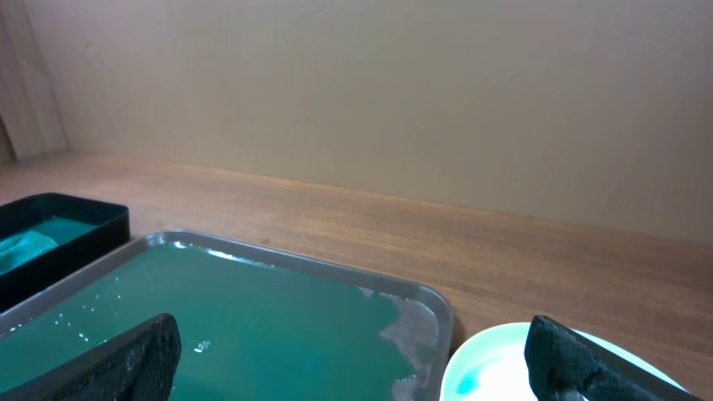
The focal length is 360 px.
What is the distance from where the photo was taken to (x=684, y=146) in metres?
0.474

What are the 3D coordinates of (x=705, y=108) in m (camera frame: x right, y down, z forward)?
(0.444, -0.114, 0.452)

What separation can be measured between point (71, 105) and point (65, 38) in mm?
151

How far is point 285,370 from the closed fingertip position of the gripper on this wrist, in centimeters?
24.3

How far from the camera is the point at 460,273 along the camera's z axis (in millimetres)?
437

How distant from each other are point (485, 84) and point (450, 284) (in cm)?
29.8

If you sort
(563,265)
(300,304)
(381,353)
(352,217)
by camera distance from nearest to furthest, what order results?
(381,353) → (300,304) → (563,265) → (352,217)

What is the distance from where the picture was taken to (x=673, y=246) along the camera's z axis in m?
0.497

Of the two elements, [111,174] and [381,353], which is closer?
[381,353]

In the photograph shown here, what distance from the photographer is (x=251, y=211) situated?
1.915 feet

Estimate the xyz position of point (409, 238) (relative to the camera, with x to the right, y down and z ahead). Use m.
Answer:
(0.079, 0.056, 0.511)

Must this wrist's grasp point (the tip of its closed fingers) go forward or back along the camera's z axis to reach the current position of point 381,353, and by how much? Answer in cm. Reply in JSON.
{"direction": "forward", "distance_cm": 22.7}

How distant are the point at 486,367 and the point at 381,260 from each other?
190 mm

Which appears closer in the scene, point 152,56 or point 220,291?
point 220,291

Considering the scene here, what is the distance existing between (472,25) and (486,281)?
34.7cm

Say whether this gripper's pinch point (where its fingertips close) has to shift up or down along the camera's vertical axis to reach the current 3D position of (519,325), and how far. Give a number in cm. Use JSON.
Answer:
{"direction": "down", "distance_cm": 7.5}

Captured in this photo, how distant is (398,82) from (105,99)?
664mm

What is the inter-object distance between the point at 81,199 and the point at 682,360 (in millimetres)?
734

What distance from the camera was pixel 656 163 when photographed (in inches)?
19.35

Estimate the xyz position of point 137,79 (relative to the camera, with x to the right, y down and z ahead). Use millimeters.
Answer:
(-446, -247, 742)

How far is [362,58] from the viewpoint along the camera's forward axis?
0.570 metres

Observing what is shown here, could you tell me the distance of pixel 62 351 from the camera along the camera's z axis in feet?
1.044

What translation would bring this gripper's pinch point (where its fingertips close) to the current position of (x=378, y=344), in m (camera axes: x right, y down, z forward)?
(0.023, 0.099, 0.237)

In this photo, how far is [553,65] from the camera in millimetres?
487

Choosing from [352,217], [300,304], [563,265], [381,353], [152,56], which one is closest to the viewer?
[381,353]

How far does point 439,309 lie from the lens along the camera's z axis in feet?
1.203

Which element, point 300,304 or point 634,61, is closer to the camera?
point 300,304
